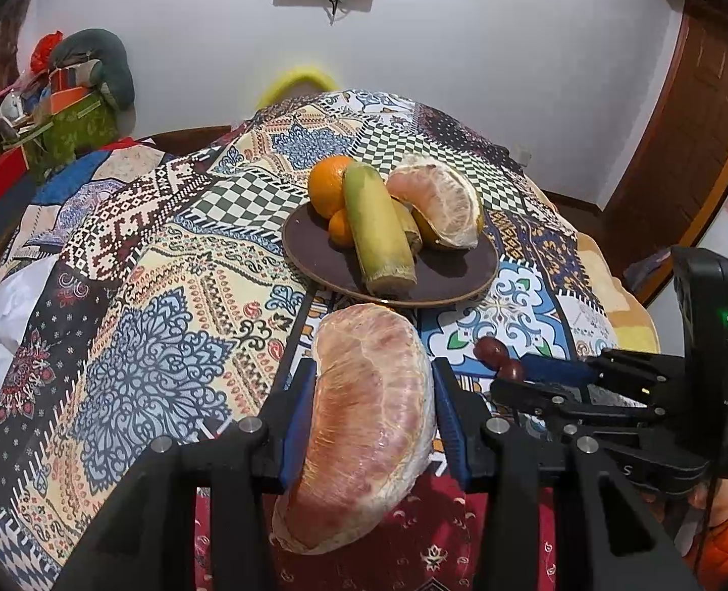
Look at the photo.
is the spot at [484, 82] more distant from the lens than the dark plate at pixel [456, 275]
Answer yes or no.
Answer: yes
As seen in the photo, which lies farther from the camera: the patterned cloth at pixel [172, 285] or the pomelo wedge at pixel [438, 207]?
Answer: When the patterned cloth at pixel [172, 285] and the pomelo wedge at pixel [438, 207] are compared by camera distance, the farther is the pomelo wedge.
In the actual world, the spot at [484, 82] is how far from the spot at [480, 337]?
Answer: The spot at [484, 82] and the spot at [480, 337] are 59.5 inches apart.
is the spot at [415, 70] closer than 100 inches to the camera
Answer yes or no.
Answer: yes
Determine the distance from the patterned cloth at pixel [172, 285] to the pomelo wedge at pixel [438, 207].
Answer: Going straight from the patterned cloth at pixel [172, 285] to the pomelo wedge at pixel [438, 207] covers 8.3 inches.
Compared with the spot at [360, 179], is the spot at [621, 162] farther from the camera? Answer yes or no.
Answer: yes
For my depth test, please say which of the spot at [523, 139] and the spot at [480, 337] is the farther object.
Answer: As for the spot at [523, 139] and the spot at [480, 337], the farther away is the spot at [523, 139].
